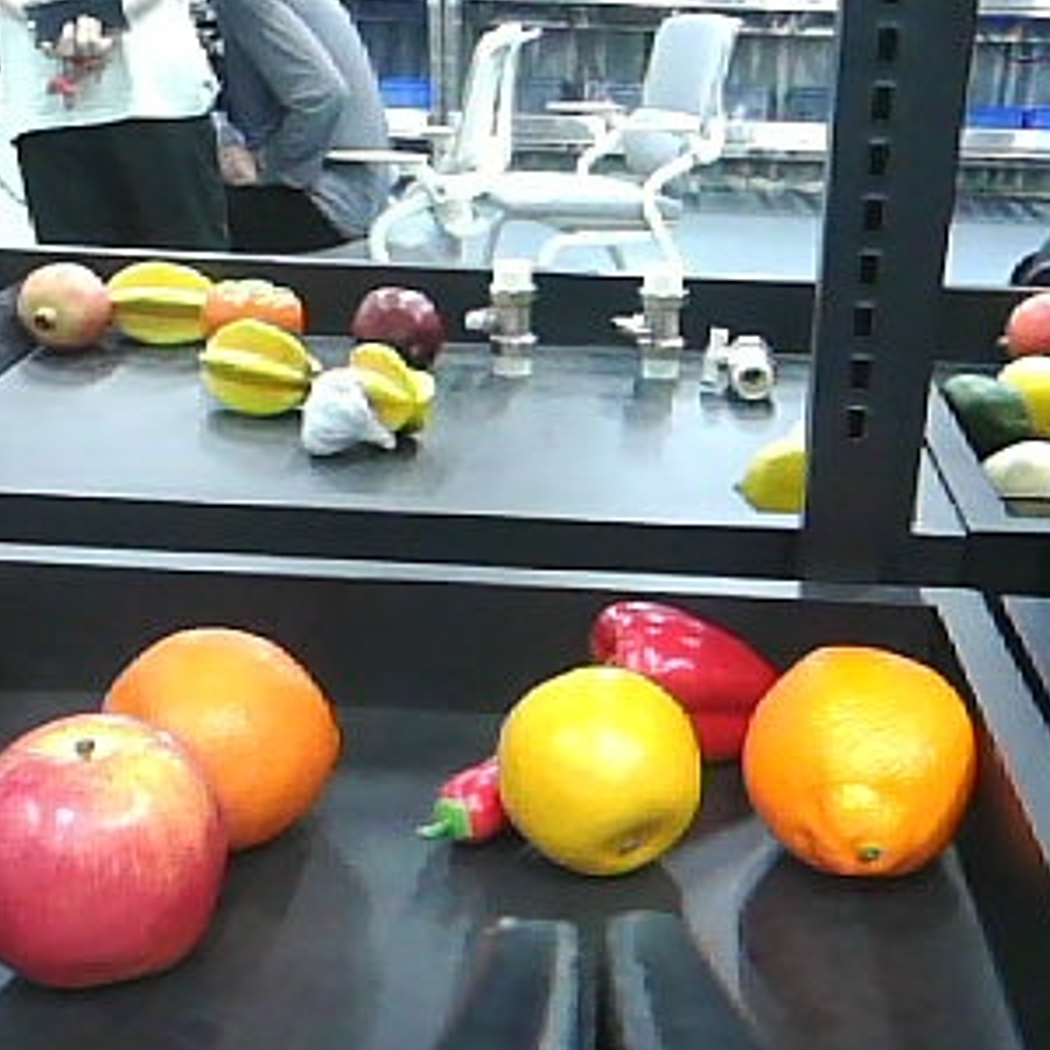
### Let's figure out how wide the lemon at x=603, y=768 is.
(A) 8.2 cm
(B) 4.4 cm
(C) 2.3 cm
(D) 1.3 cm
A

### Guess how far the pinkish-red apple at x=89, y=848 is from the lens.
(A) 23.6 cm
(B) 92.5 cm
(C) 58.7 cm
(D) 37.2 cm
C

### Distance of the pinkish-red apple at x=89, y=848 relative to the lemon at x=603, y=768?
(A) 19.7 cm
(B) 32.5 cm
A

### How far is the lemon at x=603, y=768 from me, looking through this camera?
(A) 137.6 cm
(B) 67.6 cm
B

